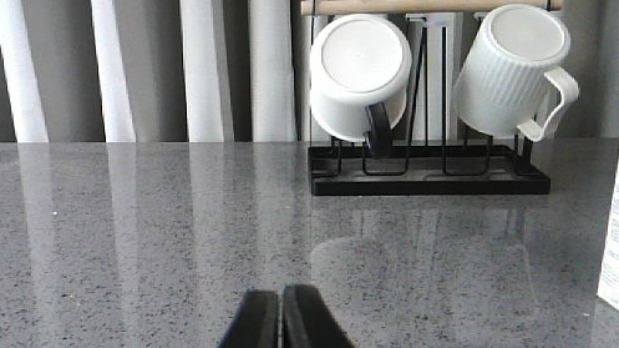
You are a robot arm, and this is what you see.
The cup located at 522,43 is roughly 96 millimeters across.
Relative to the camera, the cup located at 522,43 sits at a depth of 516 millimeters.
